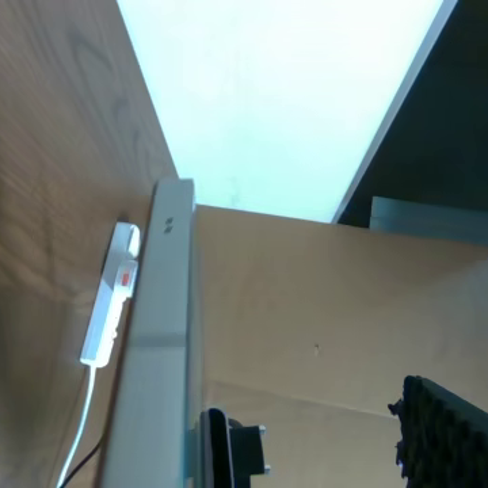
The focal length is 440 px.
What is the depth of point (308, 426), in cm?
88.2
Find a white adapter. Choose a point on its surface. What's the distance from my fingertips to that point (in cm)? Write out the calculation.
Where the fingertips would meet: pixel (204, 400), depth ≈ 9.5 cm
White adapter: pixel (121, 265), depth ≈ 62.1 cm
Forward = object depth - fingertip depth = 62.1 - 9.5 = 52.6 cm
Right of the fingertips ≈ -12.2 cm
Down from the fingertips ≈ -0.5 cm
Straight-line distance = √(forward² + right² + down²) = √(52.6² + (-12.2)² + (-0.5)²) = 54.0 cm
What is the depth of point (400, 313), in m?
0.937
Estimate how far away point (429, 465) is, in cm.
9.0
